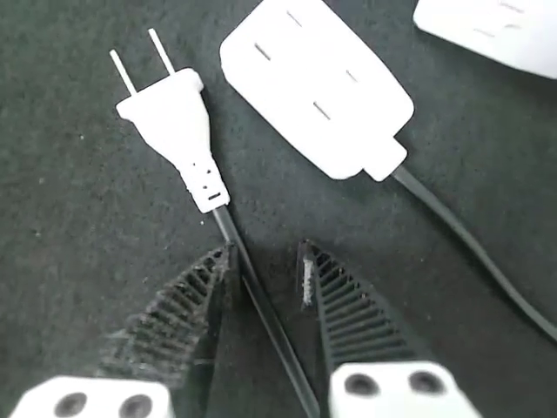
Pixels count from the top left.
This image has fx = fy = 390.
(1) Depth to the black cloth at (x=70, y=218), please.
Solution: 121 mm from the camera.
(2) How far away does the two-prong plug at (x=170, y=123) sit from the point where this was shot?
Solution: I'd say 113 mm.
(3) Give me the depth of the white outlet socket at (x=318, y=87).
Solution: Looks like 104 mm.
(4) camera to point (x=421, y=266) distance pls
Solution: Roughly 119 mm.
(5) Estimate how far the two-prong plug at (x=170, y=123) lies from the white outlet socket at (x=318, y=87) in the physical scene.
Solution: Best guess: 44 mm.
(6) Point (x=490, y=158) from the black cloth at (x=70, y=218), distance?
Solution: About 129 mm apart.
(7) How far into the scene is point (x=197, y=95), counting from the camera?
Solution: Roughly 117 mm.
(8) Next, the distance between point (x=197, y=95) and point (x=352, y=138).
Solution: Roughly 48 mm.
